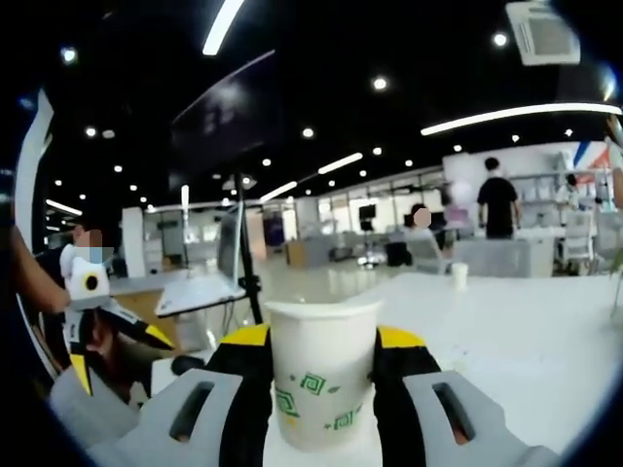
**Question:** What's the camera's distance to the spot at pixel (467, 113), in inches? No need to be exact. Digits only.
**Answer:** 105

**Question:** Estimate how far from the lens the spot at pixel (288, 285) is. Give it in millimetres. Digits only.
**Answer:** 4443

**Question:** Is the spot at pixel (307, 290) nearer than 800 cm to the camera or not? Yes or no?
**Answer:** Yes.

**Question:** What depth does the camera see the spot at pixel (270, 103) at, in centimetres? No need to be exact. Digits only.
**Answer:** 48

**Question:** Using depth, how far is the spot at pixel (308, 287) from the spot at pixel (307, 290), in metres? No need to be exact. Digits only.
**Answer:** 0.16

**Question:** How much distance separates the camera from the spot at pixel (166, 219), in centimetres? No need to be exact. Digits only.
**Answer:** 600

